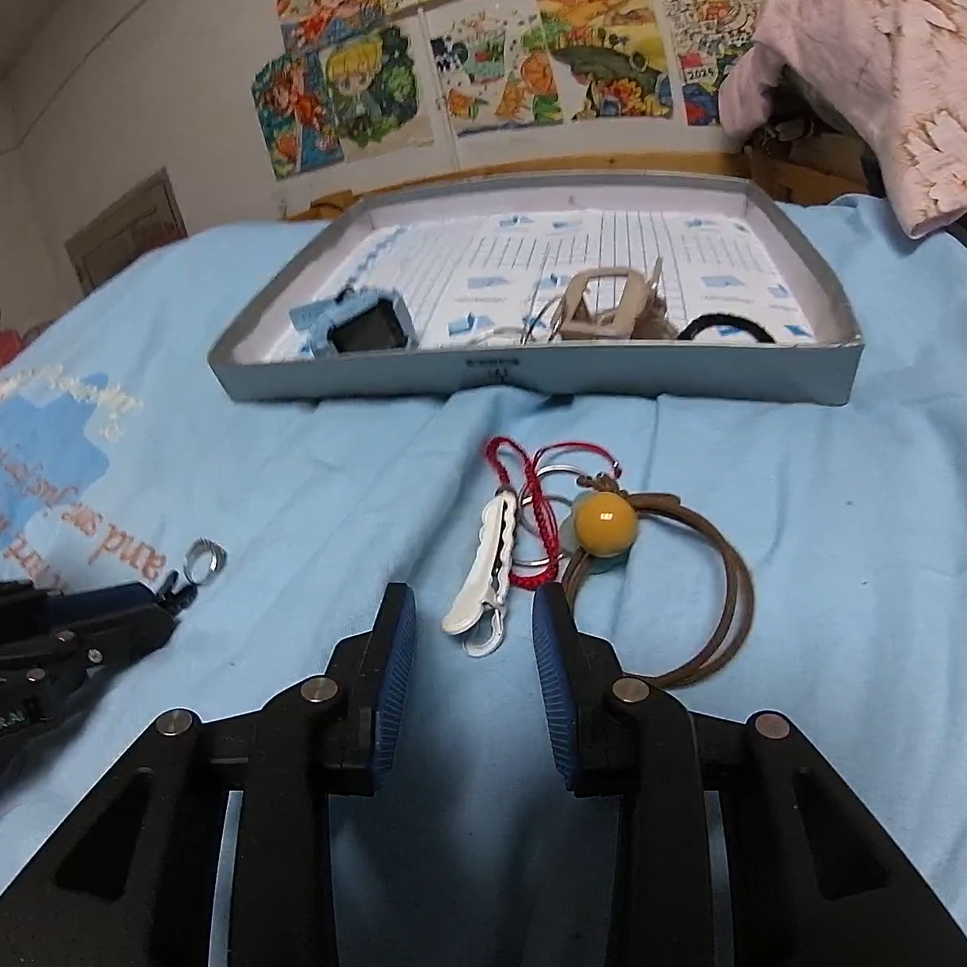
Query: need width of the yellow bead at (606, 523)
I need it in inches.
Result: 0.7 inches
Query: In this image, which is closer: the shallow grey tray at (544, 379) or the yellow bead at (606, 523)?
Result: The yellow bead
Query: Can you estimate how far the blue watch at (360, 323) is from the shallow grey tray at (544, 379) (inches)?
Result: 3.9 inches
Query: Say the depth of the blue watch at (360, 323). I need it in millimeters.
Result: 235 millimeters
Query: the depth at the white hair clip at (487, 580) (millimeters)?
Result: 127 millimeters
